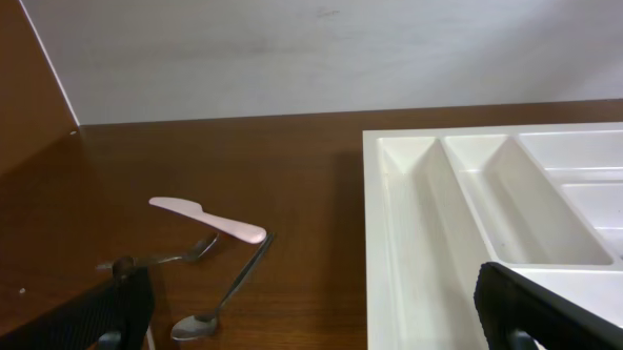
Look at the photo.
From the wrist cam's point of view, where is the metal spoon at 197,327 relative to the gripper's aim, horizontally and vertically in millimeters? left: 93 millimetres and down: 162 millimetres
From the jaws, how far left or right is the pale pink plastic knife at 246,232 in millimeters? left: 74 millimetres
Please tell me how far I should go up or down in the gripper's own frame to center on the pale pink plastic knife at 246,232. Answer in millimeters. down: 154 millimetres
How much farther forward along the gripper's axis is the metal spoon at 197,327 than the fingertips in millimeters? 111 millimetres
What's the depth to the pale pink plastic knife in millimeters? 361 millimetres
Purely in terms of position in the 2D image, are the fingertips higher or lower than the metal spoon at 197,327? higher
